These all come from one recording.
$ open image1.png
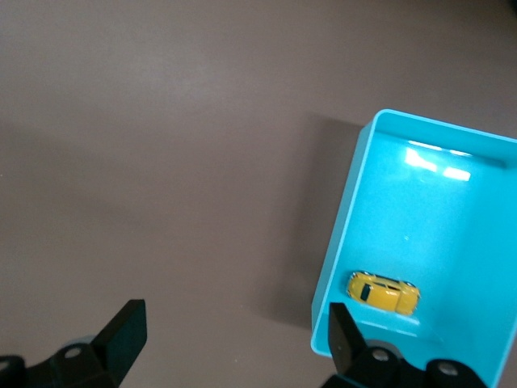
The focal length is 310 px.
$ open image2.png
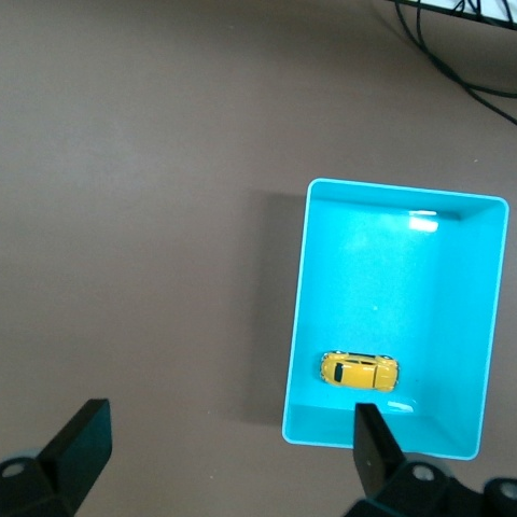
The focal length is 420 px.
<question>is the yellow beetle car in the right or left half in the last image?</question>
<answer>Right</answer>
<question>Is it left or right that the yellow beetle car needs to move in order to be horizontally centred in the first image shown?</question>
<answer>Left</answer>
